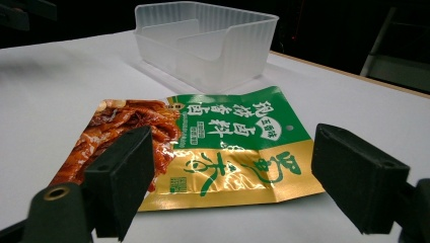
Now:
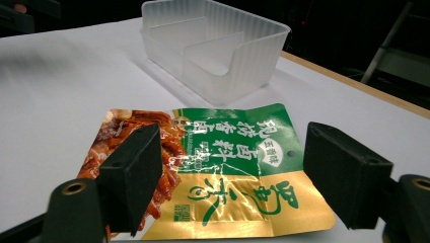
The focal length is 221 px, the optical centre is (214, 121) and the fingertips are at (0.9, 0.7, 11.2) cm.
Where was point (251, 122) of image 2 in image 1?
[246, 104]
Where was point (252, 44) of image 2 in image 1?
[242, 28]
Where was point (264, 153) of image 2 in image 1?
[261, 129]
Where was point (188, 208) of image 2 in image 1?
[184, 180]
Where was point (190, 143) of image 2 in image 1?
[185, 123]
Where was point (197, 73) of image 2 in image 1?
[190, 62]
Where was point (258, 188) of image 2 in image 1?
[257, 160]
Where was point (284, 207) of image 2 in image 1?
[286, 174]
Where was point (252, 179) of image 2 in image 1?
[250, 153]
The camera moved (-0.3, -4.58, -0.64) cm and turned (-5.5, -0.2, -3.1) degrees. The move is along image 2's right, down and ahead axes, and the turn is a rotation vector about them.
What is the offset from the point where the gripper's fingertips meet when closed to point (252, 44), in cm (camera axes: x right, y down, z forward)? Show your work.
Match in image 1: (242, 28)
Lens distortion: small
With the camera's turn undone = (242, 28) rotated by (5.5, 0.2, 3.1) degrees = (250, 4)
Shift in y = 4 − 44 = -40 px
Pixels from centre = 4 − 121 = -117 px
Depth = (focal length × move down − pixels from centre × move ahead) / shift = (221 × (-4.58) − (-117) × (-0.64)) / (-40) = (-1012.18 − 74.88) / (-40) = -1087.06 / (-40) = 27.2 cm
Right of the camera = (x − centre x) × depth / focal length = (252 − 214) × 27.2 / 221 = 4.7 cm
Down from the camera = (y − centre y) × depth / focal length = (44 − 121) × 27.2 / 221 = -9.5 cm
Offset = (right, down, depth) − fingertips = (4.7, -9.5, 27.2) − (0.9, 0.7, 11.2) = (3.8, -10.2, 16.0) cm
Between the fingers? no
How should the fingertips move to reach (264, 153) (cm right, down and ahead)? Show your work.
Match in image 1: (261, 129)
Lens distortion: small
With the camera's turn undone = (261, 129) rotated by (5.5, 0.2, 3.1) degrees = (262, 110)
Shift in y = 110 − 153 = -43 px
Pixels from centre = 110 − 121 = -11 px
Depth = (focal length × move down − pixels from centre × move ahead) / shift = (221 × (-4.58) − (-11) × (-0.64)) / (-43) = (-1012.18 − 7.04) / (-43) = -1019.22 / (-43) = 23.7 cm
Right of the camera = (x − centre x) × depth / focal length = (264 − 214) × 23.7 / 221 = 5.4 cm
Down from the camera = (y − centre y) × depth / focal length = (153 − 121) × 23.7 / 221 = 3.4 cm
Offset = (right, down, depth) − fingertips = (5.4, 3.4, 23.7) − (0.9, 0.7, 11.2) = (4.5, 2.7, 12.5) cm
Between the fingers? no
